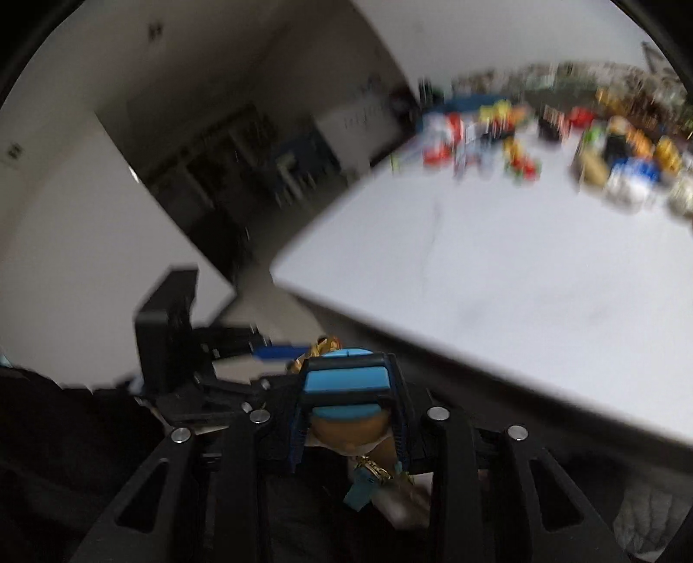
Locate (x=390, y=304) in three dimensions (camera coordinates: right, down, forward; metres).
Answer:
(0.043, 0.004, 0.273)

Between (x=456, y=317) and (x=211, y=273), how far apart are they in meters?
2.498

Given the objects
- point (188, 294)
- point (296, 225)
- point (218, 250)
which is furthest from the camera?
point (296, 225)

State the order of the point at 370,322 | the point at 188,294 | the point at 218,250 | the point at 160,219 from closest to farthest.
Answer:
the point at 188,294, the point at 370,322, the point at 160,219, the point at 218,250

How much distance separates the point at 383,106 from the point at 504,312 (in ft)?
11.966

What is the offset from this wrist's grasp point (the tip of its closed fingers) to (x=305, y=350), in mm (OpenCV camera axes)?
(-43, 11, 117)

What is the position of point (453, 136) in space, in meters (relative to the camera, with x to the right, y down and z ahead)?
(0.214, -0.337, 0.441)

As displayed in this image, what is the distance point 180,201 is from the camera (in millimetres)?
3685

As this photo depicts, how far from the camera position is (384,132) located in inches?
114.50

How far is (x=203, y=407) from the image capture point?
6.52 inches

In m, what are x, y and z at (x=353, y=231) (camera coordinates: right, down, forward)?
(0.007, -0.115, 0.435)

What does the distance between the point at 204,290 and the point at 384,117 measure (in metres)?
2.981

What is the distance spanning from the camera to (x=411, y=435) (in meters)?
0.072

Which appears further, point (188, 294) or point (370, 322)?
point (370, 322)

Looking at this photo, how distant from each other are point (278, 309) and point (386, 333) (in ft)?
6.067

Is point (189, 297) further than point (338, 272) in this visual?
No

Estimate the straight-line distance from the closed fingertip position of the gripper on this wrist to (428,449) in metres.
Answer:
0.066

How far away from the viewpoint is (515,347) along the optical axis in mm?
170

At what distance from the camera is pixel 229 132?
12.666ft

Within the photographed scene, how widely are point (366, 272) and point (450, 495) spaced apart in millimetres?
299

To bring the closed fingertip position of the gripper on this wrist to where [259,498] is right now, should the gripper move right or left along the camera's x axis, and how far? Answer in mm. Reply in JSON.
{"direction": "left", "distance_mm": 22}

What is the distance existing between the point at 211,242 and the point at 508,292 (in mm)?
2661

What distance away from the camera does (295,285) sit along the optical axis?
40.8 centimetres

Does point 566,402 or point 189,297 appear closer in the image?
point 566,402

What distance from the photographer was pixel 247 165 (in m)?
4.260

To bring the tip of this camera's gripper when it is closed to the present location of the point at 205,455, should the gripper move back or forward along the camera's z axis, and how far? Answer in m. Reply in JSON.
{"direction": "back", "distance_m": 0.067}

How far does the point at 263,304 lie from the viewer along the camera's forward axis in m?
2.201
